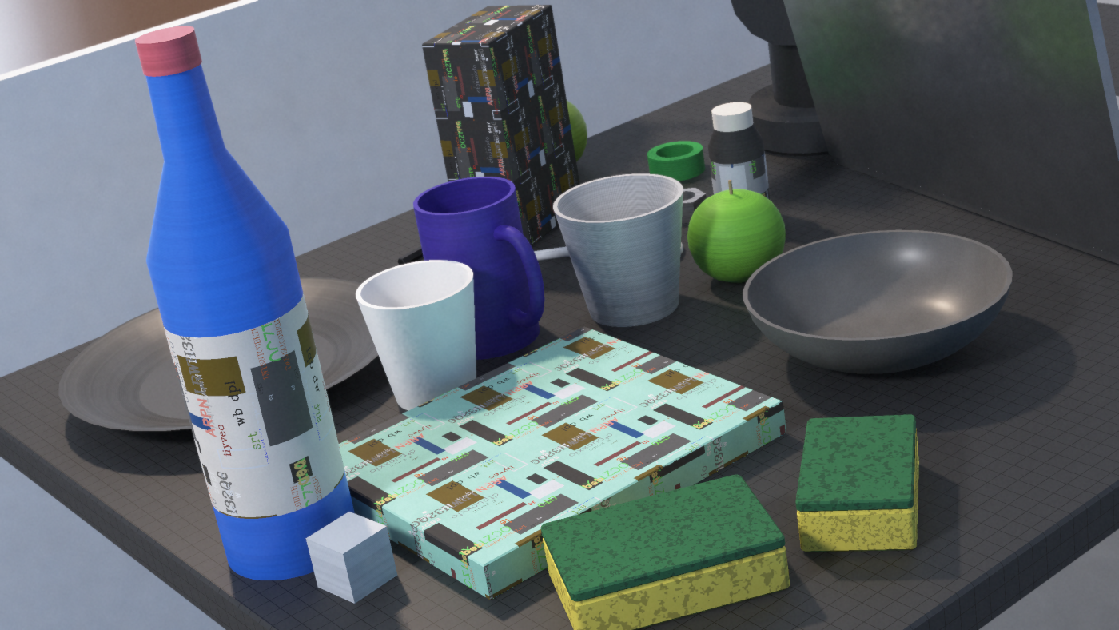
> Less than 0.6m between the lens and the spot at pixel <483, 113>? Reply YES or NO.
NO
> Depth reading at the bowl at <878, 299> in metres? Just the number.
1.14
> Between the cube at <352, 556> and the box at <505, 107>, which is nearer the lens?
cube
> Which is closer to the camera if you compare the cup at <626, 249> and the spot at pixel <856, 417>?
spot at pixel <856, 417>
